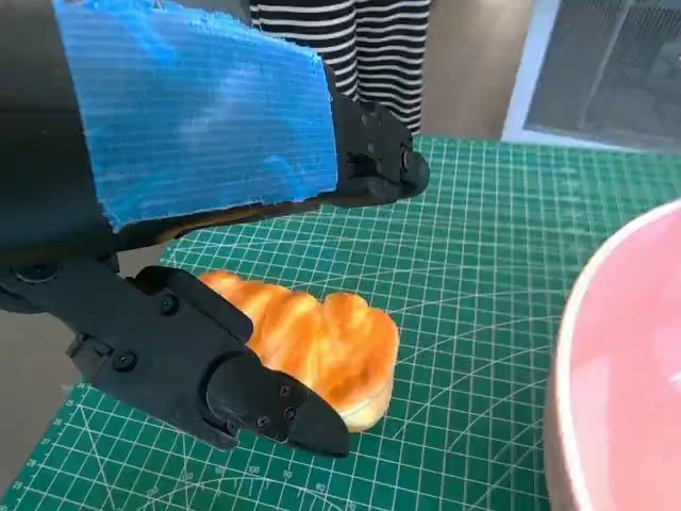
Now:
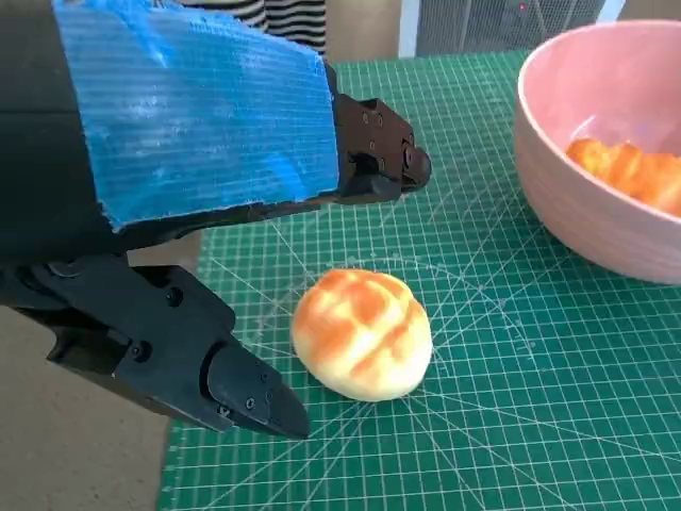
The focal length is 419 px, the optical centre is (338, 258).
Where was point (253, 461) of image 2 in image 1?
out of view
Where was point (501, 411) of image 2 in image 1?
out of view
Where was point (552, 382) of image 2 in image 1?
out of view
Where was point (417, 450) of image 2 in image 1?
out of view
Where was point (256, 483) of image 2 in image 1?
out of view
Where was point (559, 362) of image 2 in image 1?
out of view
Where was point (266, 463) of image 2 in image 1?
out of view
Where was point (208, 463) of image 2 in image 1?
out of view
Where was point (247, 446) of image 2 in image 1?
out of view
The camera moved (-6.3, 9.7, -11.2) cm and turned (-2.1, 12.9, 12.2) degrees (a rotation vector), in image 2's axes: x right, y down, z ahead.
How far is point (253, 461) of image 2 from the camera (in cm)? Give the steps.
In image 1: out of view, so can't triangulate
Depth ≈ 21.8 cm
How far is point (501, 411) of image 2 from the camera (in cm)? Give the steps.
In image 1: out of view, so can't triangulate
Depth ≈ 22.9 cm
